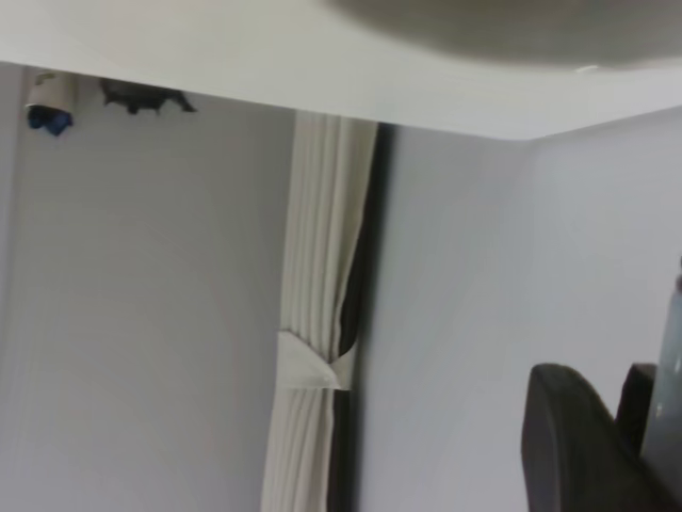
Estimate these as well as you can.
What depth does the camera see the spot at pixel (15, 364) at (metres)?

From the viewpoint of this photo, the spot at pixel (15, 364) is 1.26 meters away.

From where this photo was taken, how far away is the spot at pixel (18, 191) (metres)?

From the look of it, the spot at pixel (18, 191) is 1.26 meters from the camera.

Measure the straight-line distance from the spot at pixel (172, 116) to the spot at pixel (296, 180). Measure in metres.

The direct distance between the spot at pixel (172, 116) and the spot at pixel (296, 180) works out to 0.31 meters.

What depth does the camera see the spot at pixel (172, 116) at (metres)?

The z-distance from the camera to the spot at pixel (172, 116) is 1.31 meters.

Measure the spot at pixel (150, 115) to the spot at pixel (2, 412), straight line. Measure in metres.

The real-world distance between the spot at pixel (150, 115) and the spot at pixel (2, 412) is approximately 0.64 meters.

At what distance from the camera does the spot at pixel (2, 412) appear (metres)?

The spot at pixel (2, 412) sits 1.25 meters from the camera.

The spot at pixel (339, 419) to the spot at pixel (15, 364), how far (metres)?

The Euclidean distance from the spot at pixel (339, 419) to the spot at pixel (15, 364) measures 0.63 meters.

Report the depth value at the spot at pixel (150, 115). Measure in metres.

Along the camera's viewing axis, the spot at pixel (150, 115) is 1.30 meters out.

